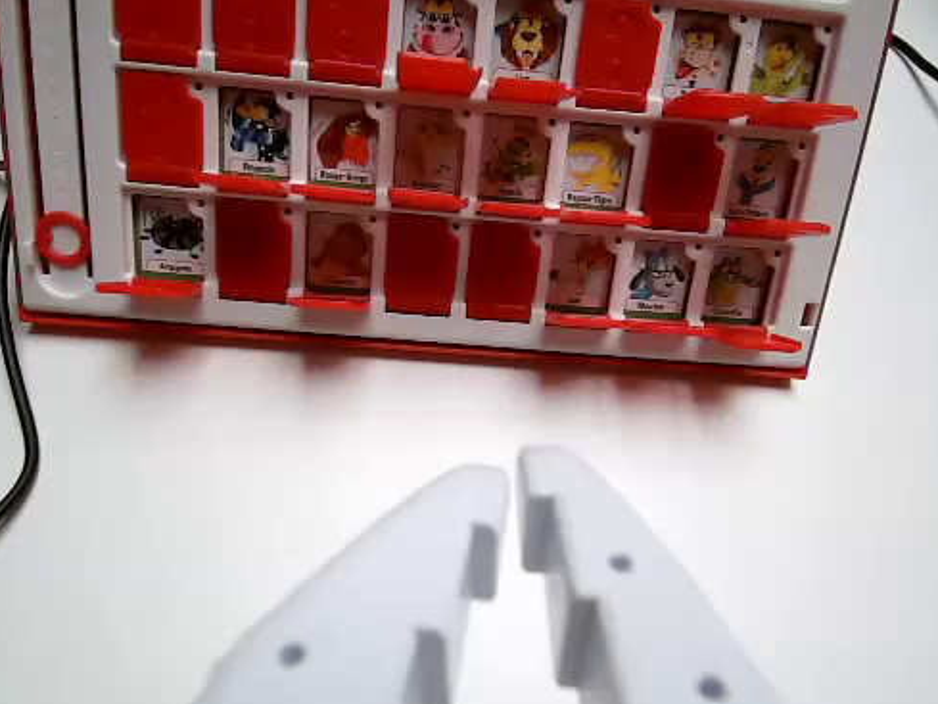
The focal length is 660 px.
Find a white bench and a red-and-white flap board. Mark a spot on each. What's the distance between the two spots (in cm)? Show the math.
White bench: at (898, 522), depth ≈ 25.0 cm
Red-and-white flap board: at (434, 158), depth ≈ 24.7 cm
Gap across the image ≈ 22.0 cm
Depth gap = 25.0 − 24.7 = 0.3 cm
Total distance = √(gap across the image² + depth gap²) = √(22.0² + 0.3²) = 22.0 cm
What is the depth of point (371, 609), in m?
0.070
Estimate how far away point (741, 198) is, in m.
0.255
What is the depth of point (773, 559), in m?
0.238
